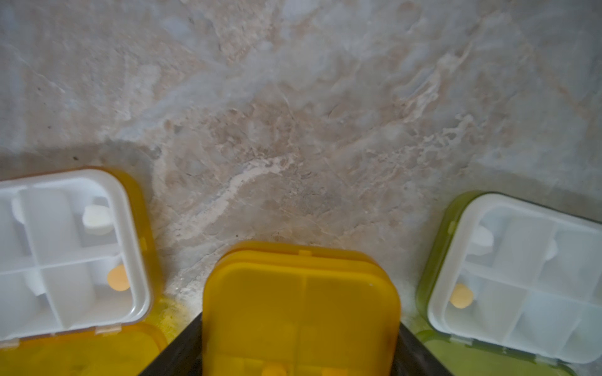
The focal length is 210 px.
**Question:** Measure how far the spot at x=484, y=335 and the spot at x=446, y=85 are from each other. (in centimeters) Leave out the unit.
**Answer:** 12.0

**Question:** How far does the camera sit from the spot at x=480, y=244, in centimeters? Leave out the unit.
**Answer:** 10.1

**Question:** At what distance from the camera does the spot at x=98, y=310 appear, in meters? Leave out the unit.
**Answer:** 0.107

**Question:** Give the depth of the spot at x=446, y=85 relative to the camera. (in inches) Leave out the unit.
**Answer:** 4.2

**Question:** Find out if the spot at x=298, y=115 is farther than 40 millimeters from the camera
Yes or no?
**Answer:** Yes

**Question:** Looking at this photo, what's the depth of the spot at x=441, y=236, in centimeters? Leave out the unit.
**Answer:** 10.6

